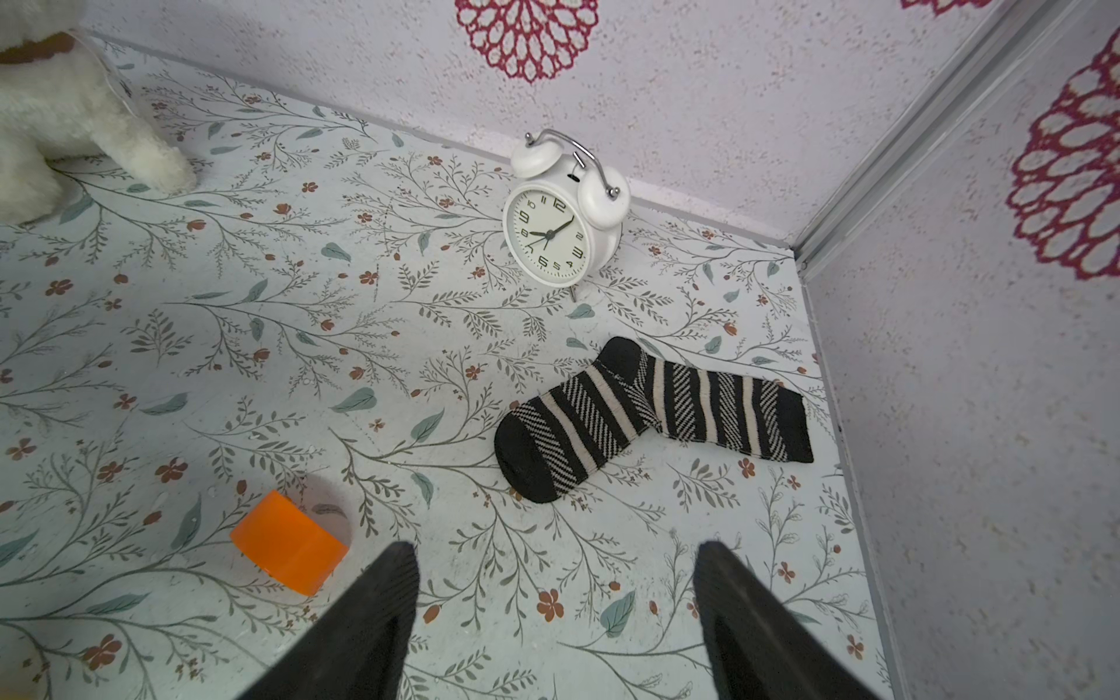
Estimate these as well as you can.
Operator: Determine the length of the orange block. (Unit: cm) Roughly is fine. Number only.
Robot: 6
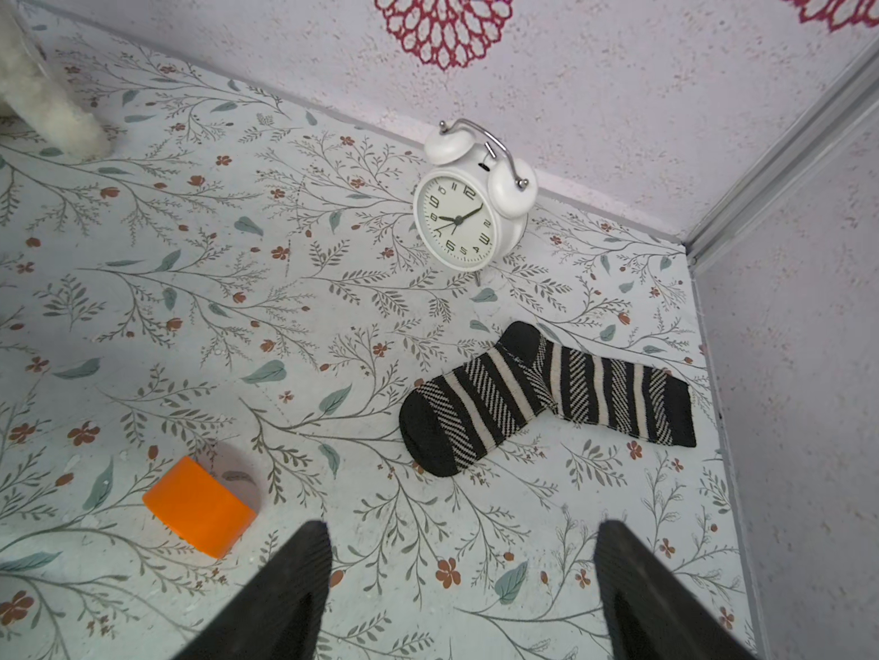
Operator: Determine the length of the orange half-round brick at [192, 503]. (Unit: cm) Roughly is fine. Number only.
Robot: 6
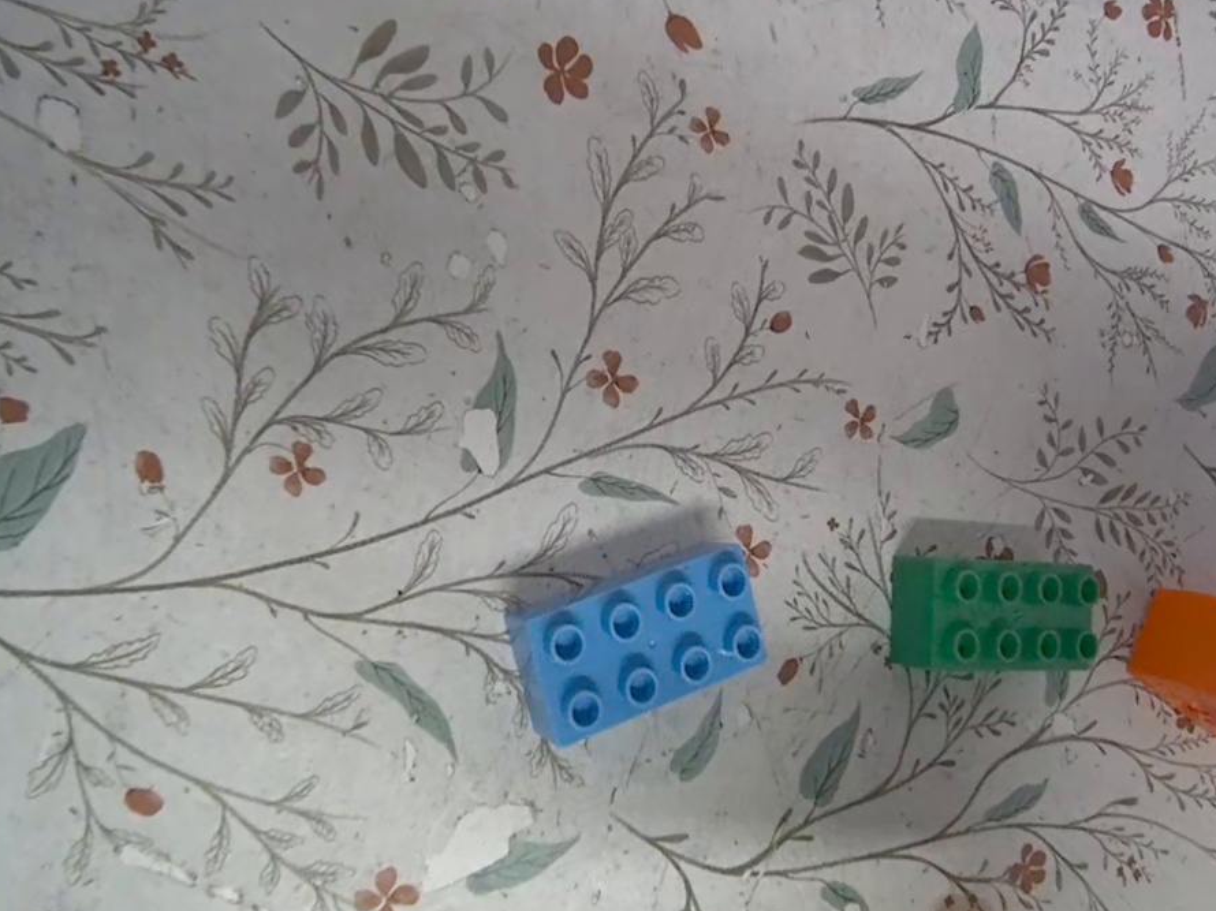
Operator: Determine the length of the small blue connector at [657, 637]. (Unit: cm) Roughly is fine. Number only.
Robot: 6
